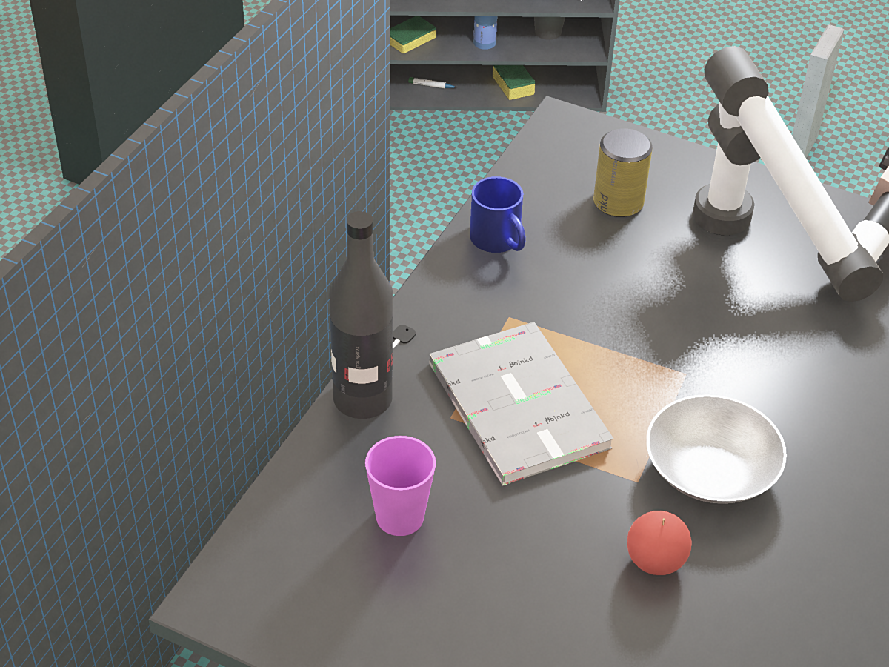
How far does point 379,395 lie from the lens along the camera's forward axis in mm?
1967

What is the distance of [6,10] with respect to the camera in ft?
12.855

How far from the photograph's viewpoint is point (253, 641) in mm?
1752

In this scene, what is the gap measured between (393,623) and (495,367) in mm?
402

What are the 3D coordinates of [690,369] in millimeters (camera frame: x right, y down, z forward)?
(323, 47, 2063)

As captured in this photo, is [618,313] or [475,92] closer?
[618,313]

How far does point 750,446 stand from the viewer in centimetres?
195.6

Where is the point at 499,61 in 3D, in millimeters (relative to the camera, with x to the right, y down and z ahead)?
(126, -619, 3582)

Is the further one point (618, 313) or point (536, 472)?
point (618, 313)

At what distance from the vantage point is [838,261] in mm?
2117

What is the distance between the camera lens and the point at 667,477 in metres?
1.876

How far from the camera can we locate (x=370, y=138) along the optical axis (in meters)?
2.628

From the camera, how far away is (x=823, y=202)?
2.103 metres

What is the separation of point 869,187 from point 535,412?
1807 millimetres

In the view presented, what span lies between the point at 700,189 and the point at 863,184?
138.5 cm

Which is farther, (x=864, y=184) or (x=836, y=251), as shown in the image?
(x=864, y=184)

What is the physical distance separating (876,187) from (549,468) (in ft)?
2.177
